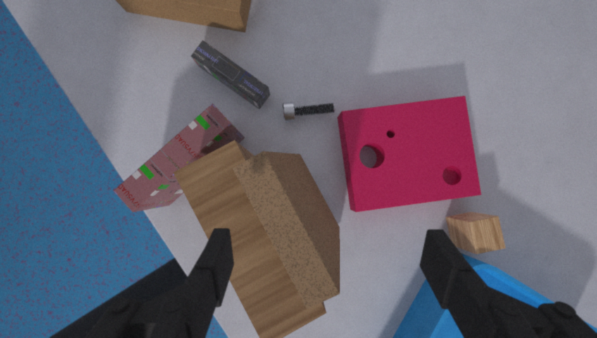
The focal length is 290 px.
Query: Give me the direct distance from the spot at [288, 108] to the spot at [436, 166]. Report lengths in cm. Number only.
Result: 14.4
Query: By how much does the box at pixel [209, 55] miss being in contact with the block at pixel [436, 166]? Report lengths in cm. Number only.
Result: 7.0
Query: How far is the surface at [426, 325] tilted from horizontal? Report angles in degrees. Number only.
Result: 90
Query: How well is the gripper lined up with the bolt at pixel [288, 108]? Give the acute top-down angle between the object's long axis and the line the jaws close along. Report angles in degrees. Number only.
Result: 6
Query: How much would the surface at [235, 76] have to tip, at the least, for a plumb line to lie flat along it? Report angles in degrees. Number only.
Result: 90
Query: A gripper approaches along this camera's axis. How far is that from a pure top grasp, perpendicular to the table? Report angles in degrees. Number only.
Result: 3
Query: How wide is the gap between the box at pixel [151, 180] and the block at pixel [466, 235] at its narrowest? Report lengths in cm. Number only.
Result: 21.2
